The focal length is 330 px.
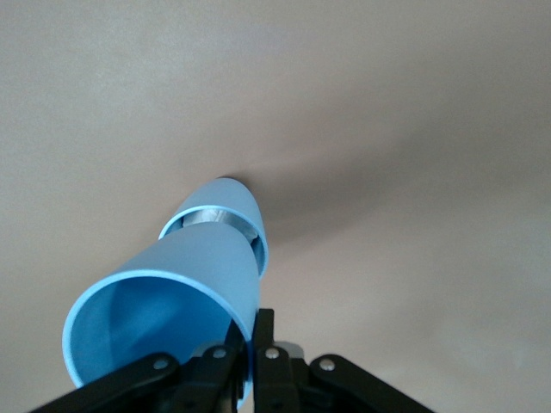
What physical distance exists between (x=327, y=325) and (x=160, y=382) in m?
0.322

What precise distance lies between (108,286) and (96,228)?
0.675ft

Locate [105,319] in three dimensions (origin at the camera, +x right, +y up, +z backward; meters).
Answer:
(-0.082, -0.053, -0.157)

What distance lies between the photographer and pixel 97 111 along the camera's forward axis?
29.3 centimetres

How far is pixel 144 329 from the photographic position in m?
0.176

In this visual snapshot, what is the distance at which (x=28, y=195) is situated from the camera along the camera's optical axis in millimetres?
319

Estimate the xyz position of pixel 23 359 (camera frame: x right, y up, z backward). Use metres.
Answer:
(-0.302, -0.180, -0.392)

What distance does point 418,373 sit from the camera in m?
0.438

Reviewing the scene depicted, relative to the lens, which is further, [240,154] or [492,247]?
[492,247]

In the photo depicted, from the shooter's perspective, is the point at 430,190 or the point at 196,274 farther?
the point at 430,190

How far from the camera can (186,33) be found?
0.274 meters

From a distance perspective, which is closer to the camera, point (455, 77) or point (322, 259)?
point (455, 77)

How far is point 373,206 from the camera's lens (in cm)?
34.3

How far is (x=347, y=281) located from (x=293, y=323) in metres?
0.083

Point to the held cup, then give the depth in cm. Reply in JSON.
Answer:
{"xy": [172, 301], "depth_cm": 20.3}

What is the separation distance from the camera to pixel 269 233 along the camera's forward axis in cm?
34.8

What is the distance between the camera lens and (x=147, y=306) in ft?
0.615

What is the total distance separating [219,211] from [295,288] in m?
0.186
